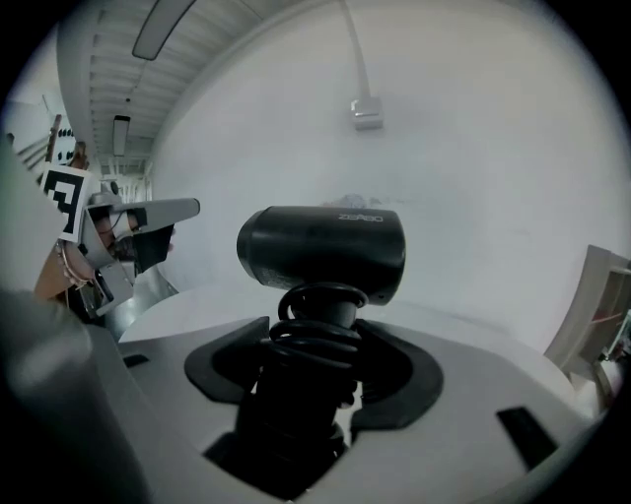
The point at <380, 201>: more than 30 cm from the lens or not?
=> Yes
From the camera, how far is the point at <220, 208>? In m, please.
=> 0.729 m
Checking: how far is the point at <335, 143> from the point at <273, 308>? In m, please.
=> 0.568 m
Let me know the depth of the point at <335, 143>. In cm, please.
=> 41.6 cm
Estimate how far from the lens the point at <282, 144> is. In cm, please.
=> 49.1 cm
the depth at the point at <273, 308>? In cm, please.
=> 44.8 cm
